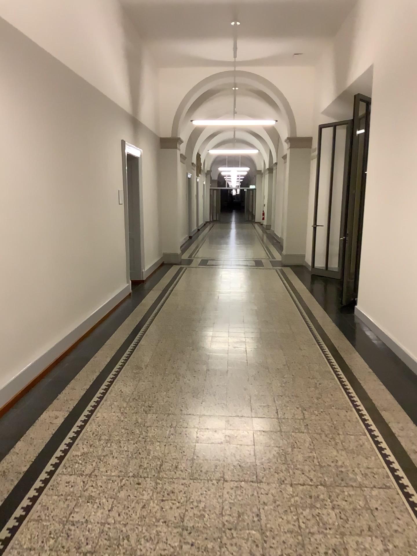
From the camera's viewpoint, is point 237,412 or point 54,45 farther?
point 54,45

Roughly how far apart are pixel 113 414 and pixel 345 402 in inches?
75.1

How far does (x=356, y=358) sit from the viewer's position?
4664 mm

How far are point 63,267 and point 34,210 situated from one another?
0.84 meters

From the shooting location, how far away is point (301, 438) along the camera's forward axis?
3.23 meters

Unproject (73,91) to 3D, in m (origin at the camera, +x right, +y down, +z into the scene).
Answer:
(-1.45, -1.95, 4.99)

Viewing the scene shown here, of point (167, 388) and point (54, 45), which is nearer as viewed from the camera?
point (167, 388)

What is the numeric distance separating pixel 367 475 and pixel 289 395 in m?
1.19

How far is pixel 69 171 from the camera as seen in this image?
16.0ft

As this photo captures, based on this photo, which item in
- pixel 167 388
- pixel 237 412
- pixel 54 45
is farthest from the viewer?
pixel 54 45

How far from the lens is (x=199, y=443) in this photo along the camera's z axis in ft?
10.4

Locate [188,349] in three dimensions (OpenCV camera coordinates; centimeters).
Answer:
(-20, 84, 497)

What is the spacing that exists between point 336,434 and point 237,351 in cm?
178

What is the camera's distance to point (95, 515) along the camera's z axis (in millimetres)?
2432

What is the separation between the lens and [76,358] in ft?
15.3

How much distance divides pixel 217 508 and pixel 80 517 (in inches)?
28.5

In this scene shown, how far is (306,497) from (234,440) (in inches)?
27.7

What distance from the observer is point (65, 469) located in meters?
2.83

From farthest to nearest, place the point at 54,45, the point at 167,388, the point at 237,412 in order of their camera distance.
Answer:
the point at 54,45
the point at 167,388
the point at 237,412

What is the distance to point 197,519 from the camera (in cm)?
241

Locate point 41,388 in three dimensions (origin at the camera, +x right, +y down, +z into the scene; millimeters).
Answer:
(-1470, 1033, 4074)

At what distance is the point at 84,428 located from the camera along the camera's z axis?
3.34 metres
